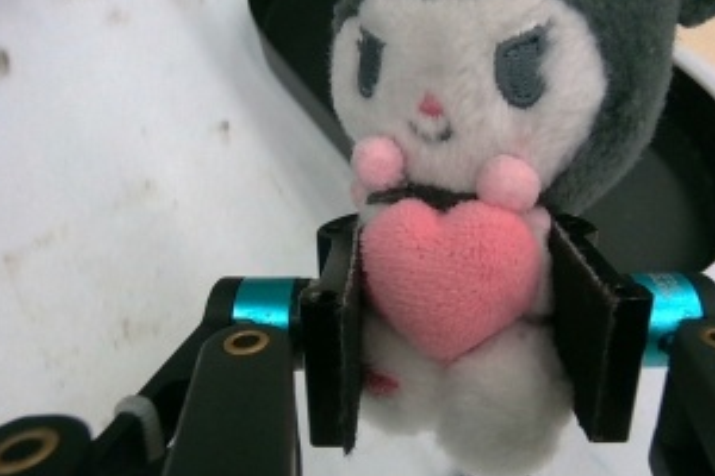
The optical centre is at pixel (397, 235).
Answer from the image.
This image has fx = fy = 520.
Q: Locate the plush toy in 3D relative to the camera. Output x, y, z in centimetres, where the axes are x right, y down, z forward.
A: (1.7, -2.9, 8.3)
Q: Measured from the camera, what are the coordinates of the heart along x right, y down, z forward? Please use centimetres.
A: (0.9, 0.5, 8.4)
